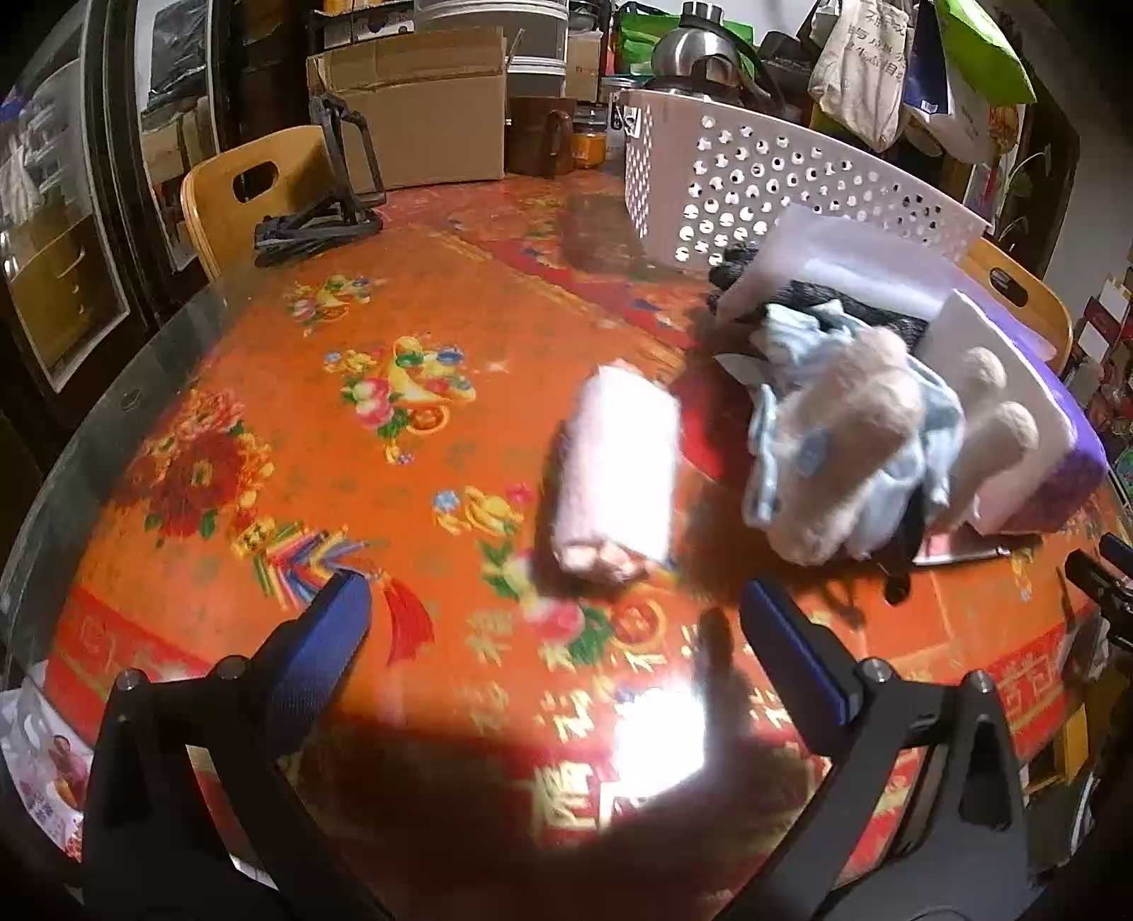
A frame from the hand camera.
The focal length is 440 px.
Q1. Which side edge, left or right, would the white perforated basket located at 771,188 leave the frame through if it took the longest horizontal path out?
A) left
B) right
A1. A) left

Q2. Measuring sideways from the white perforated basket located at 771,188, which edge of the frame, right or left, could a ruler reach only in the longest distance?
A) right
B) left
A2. B) left

